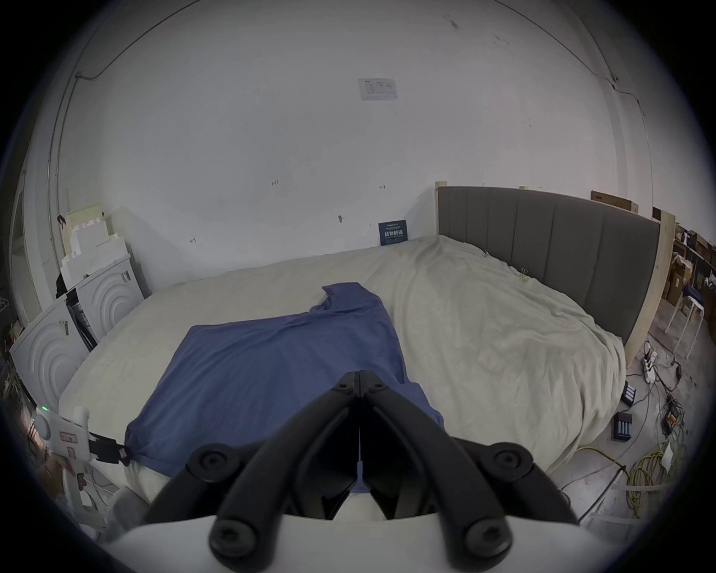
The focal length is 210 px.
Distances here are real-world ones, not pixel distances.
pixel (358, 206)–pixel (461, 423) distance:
1.16 metres
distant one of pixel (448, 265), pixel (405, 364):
pixel (448, 265)
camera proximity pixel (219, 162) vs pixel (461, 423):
pixel (461, 423)
